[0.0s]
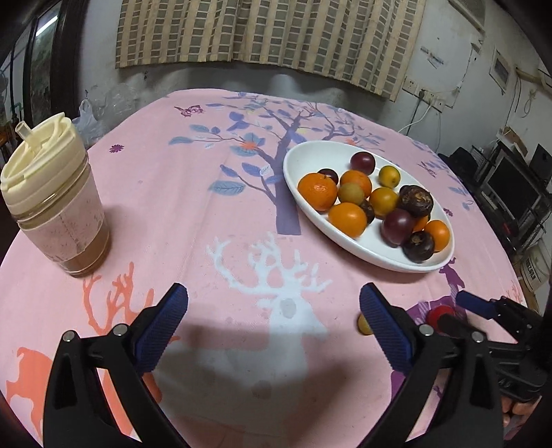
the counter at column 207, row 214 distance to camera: 205 mm
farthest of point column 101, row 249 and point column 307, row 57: point column 307, row 57
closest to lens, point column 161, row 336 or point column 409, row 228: point column 161, row 336
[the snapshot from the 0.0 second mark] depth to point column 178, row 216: 196 mm
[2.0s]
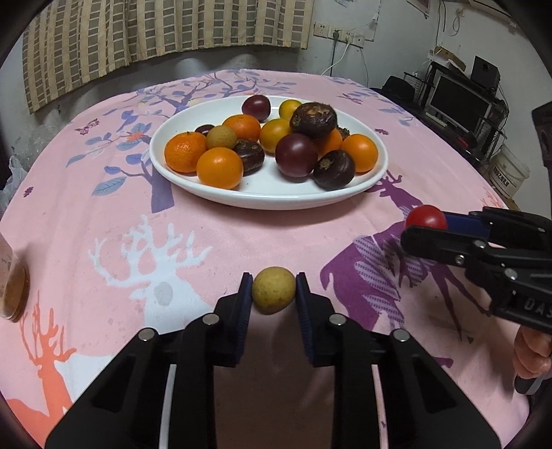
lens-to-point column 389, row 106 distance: 417 mm
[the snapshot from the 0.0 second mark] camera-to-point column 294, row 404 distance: 106 mm
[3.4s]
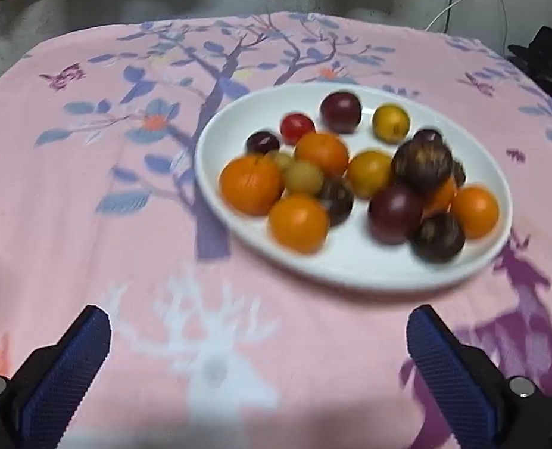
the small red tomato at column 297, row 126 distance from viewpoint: 310 mm
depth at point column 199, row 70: 418 mm
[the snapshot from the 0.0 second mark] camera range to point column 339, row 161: 323 mm
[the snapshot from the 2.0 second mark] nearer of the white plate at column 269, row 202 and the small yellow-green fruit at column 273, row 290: the small yellow-green fruit
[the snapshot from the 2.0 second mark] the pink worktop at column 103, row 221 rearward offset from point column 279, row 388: 56 mm
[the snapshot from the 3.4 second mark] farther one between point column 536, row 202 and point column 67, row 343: point column 536, row 202
